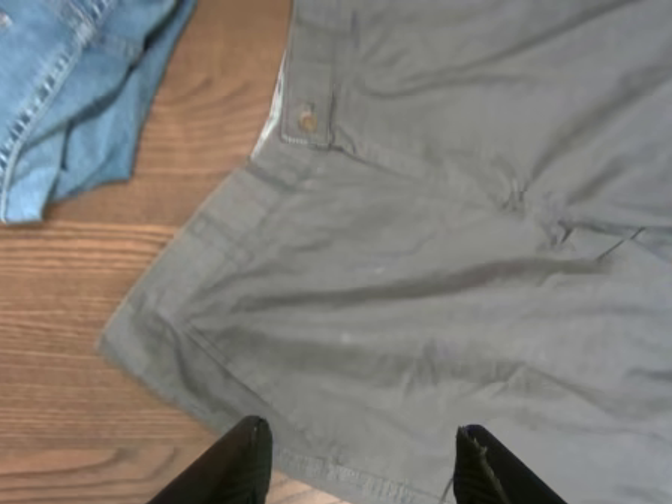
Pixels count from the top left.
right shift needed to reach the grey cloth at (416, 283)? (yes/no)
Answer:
yes
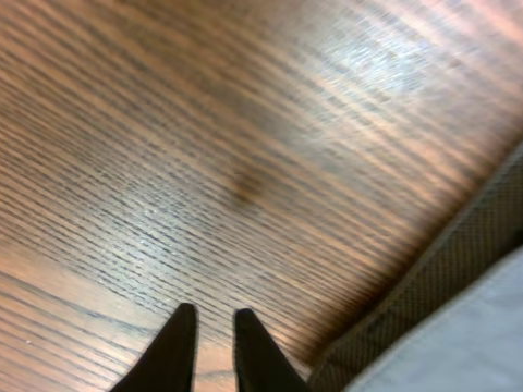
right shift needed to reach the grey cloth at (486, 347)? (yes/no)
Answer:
yes
